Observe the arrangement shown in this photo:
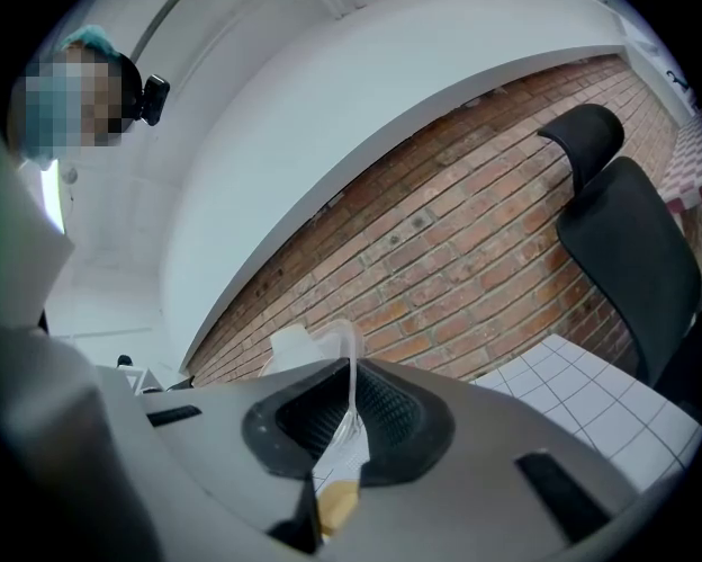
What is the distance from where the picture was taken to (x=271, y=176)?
1.705 ft

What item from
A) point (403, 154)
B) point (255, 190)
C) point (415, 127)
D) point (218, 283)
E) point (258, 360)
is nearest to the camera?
point (415, 127)

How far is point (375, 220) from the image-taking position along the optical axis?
505 mm

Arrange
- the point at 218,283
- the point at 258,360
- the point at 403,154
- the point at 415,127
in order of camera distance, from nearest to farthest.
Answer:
the point at 415,127 < the point at 403,154 < the point at 218,283 < the point at 258,360

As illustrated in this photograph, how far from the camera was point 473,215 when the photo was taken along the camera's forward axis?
38.2 cm

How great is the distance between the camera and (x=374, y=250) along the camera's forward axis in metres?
0.509

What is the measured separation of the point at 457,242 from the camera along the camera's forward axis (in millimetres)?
405

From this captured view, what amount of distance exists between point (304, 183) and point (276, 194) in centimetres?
12.4

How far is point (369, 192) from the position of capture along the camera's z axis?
50.9cm

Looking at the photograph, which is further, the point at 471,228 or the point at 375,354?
the point at 375,354

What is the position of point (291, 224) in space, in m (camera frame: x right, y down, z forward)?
(-0.200, -0.191, 0.544)

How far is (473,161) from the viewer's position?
0.366m

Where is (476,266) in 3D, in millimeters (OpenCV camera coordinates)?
(327, -37, 384)

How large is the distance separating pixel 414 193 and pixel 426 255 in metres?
0.188

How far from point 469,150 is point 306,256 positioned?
0.650 meters

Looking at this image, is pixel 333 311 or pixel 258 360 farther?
pixel 258 360

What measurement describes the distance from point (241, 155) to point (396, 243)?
0.862 meters

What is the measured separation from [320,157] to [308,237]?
0.283 m

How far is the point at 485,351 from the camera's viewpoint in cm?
37.0

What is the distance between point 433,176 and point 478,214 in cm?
17.0

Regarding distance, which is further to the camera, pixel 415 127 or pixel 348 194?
pixel 348 194

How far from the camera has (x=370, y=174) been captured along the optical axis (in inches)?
19.89

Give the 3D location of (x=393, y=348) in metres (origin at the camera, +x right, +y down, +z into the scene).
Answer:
(0.127, 0.203, 0.485)
